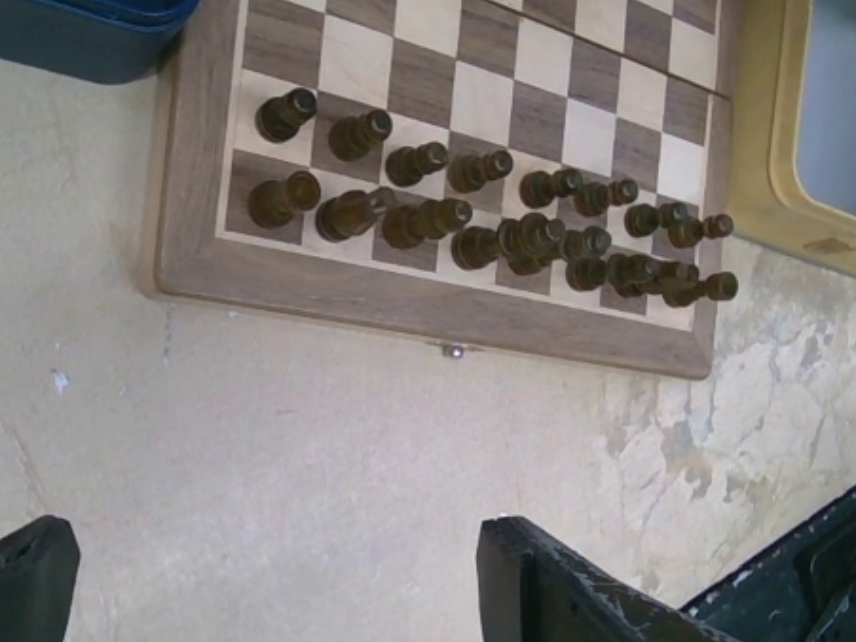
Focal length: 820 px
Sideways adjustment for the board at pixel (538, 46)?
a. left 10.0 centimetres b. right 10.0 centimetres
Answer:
b. right 10.0 centimetres
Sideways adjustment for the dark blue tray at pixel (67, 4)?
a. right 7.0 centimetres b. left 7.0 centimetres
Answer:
b. left 7.0 centimetres
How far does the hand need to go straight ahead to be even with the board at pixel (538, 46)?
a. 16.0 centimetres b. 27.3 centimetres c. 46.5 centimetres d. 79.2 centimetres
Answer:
b. 27.3 centimetres
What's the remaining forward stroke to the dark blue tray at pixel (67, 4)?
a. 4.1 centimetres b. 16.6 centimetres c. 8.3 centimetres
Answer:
b. 16.6 centimetres
